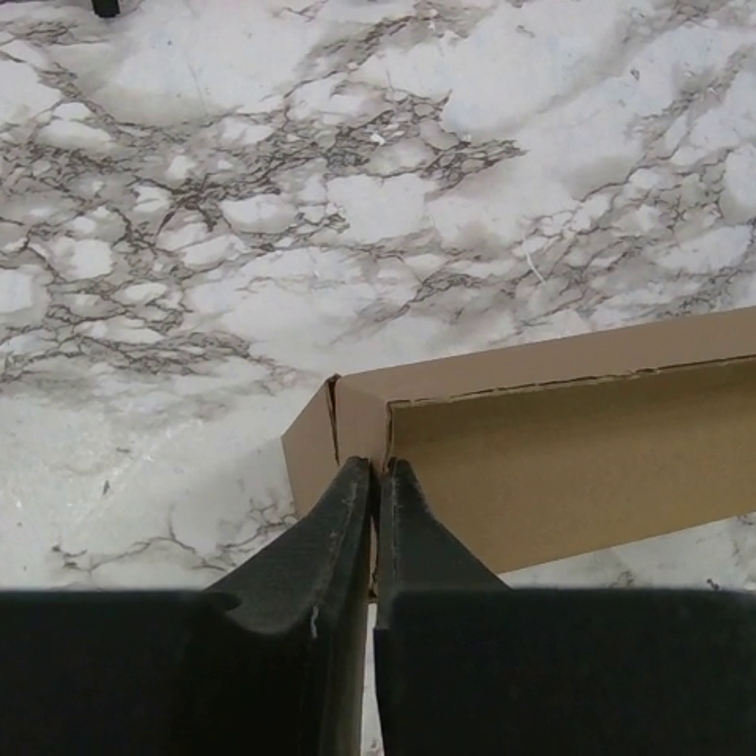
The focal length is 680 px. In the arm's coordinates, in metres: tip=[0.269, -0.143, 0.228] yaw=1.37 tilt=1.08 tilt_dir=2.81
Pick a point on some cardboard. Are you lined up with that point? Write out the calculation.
Cardboard: pixel (589, 441)
Spot straight below the gripper: (295, 501)
Error right in the picture ≈ 0.070 m
Error up in the picture ≈ 0.012 m
Picture right, in the arm's axes = (cos(yaw), sin(yaw)) = (cos(1.37), sin(1.37)) = (0.199, 0.980)
Picture up, in the arm's axes = (-sin(yaw), cos(yaw)) = (-0.980, 0.199)
Move = error right * picture right + error up * picture up = 0.070 * (0.199, 0.980) + 0.012 * (-0.980, 0.199) = (0.002, 0.071) m
Goal = tip + move = (0.269, -0.143) + (0.002, 0.071) = (0.271, -0.072) m
Length of the move = sqrt(0.002^2 + 0.071^2) = 0.071 m
Lined up (within 0.02 m)? 0.071 >= 0.02, so no
